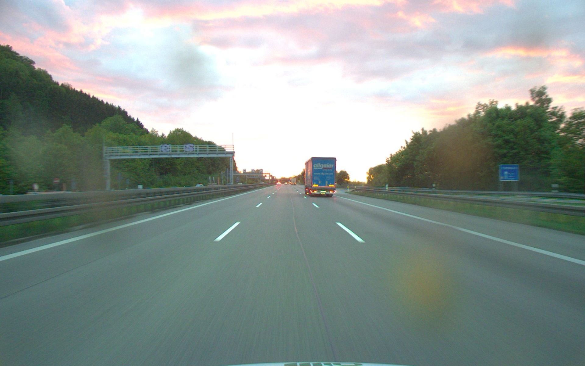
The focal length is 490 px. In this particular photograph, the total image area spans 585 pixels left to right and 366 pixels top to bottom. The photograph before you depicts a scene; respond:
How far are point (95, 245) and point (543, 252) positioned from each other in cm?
1049

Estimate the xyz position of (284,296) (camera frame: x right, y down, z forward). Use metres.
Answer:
(-0.17, 1.50, 6.63)

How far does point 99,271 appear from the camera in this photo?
27.8 ft

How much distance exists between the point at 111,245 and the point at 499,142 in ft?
181

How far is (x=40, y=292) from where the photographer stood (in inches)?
267

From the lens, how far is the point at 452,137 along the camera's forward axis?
6858 centimetres

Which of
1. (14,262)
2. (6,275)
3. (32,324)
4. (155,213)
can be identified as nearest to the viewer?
(32,324)

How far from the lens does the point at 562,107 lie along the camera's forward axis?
65460 millimetres

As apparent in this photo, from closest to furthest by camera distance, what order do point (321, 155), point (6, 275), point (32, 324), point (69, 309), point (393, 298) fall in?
point (32, 324), point (69, 309), point (393, 298), point (6, 275), point (321, 155)

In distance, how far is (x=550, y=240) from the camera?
13495 millimetres

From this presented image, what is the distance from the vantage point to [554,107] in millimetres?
65623

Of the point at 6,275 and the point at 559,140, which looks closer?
the point at 6,275

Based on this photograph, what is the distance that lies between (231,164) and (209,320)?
71.9 metres

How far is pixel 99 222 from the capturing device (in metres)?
18.6

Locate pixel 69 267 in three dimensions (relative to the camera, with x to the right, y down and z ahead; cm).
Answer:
(-412, 149, 888)

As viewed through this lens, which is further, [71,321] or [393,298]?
[393,298]

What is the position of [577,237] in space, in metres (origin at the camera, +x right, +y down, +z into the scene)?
(8.04, 1.56, 14.12)

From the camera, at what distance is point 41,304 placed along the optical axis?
240 inches

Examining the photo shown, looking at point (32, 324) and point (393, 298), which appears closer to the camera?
point (32, 324)

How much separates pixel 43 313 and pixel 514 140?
199 ft

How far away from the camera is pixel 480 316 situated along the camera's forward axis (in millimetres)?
5725

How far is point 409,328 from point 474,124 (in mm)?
64478

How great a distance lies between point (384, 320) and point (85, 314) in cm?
343
